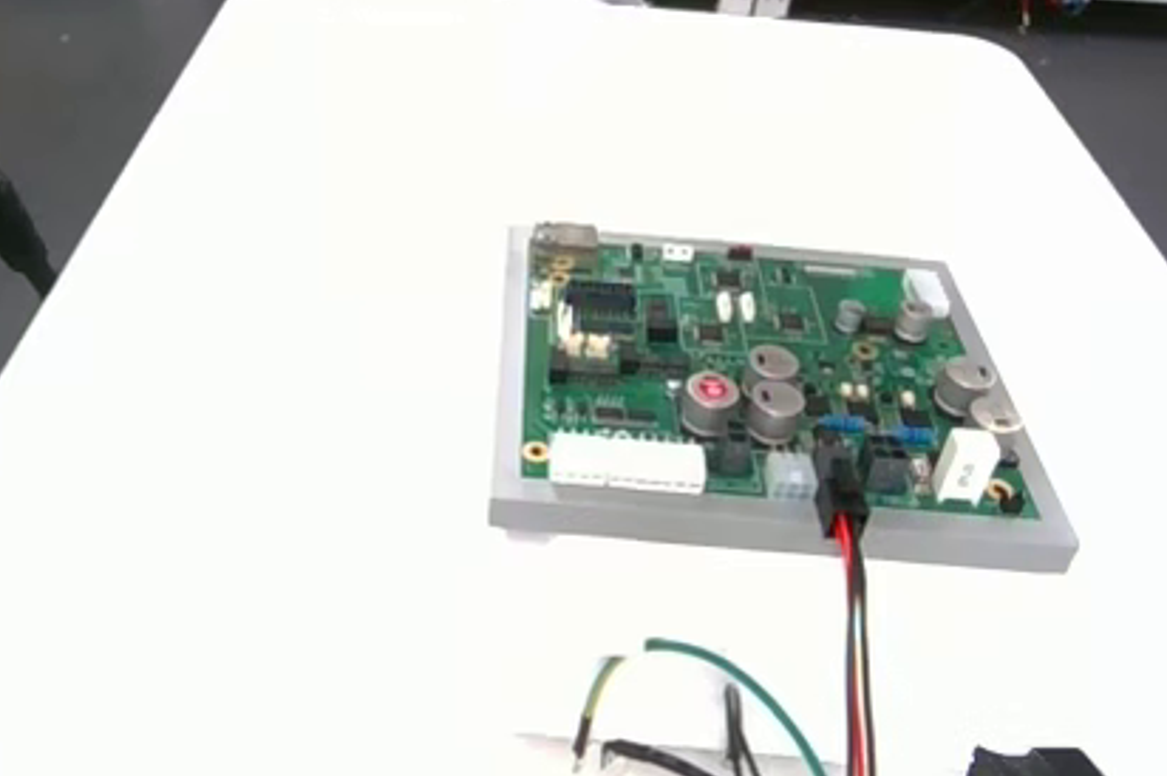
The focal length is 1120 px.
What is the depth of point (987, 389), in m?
0.405
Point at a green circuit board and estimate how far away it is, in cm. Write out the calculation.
Location: (599, 335)
Endpoints: (526, 350), (947, 385)
Size in the image = sqrt((947 - 526)**2 + (385 - 350)**2) = 422 px
Real size ~ 15.7 cm
Distance from the camera = focal length * real size / size in the image = 1120 * 15.7 / 422 = 41.7 cm
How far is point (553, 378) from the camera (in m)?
0.412
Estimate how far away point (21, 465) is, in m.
0.560
